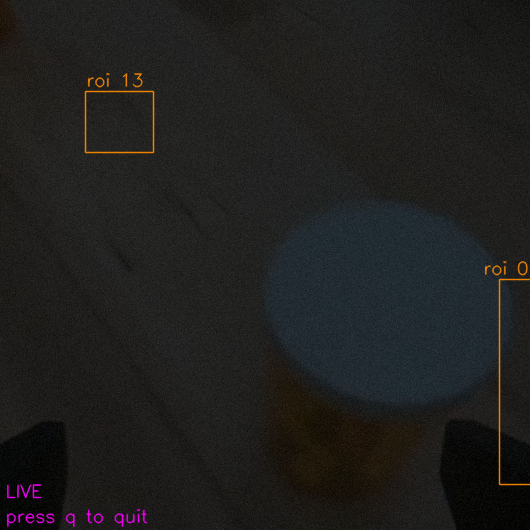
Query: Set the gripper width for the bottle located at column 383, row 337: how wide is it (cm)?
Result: roughly 4 cm
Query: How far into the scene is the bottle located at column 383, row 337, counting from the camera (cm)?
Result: The camera is 12 cm from the bottle located at column 383, row 337.
